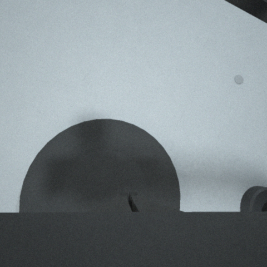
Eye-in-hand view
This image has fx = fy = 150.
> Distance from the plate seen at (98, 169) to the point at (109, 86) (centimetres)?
15.3 centimetres
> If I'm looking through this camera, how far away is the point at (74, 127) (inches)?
9.0 inches
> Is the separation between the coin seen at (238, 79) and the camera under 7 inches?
no
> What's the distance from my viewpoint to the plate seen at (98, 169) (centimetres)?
24.0 centimetres
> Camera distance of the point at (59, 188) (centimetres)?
22.0 centimetres
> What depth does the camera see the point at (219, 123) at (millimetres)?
314 millimetres
